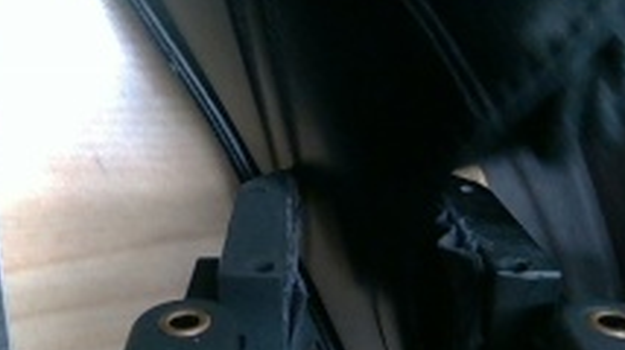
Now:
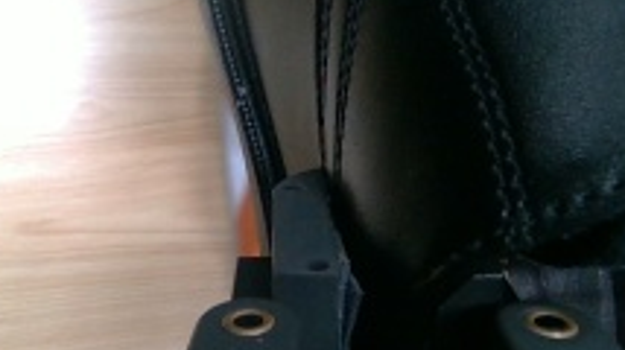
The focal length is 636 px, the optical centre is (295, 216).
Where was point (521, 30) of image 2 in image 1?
moved
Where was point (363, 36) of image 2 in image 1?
moved
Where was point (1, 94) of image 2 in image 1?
out of view
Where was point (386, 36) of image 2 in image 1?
moved
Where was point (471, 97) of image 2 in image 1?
moved
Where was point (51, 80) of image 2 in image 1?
out of view
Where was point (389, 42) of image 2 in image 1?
moved
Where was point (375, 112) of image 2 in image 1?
moved
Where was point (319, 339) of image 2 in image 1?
on the gripper
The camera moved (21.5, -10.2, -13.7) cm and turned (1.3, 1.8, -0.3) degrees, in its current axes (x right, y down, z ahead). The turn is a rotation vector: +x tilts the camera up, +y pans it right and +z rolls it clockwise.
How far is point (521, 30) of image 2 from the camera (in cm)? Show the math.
Same point in image 1: it moved, so can't triangulate
Depth ≈ 7.1 cm
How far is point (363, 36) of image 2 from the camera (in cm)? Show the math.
Same point in image 1: it moved, so can't triangulate
Depth ≈ 8.8 cm
